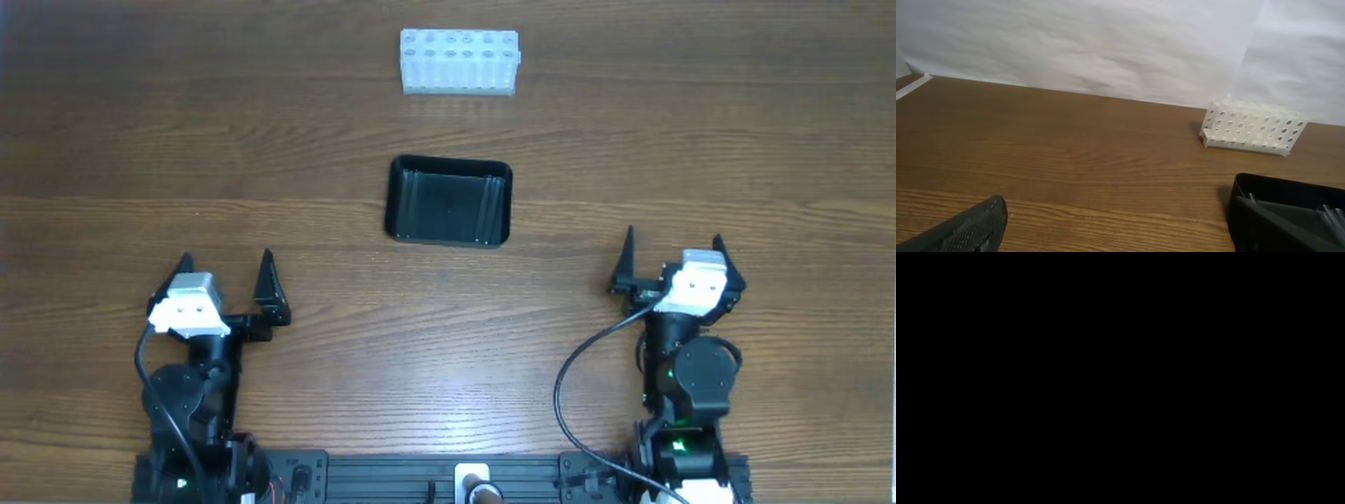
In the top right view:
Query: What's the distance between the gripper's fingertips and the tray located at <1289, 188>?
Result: That's about 0.368 meters.
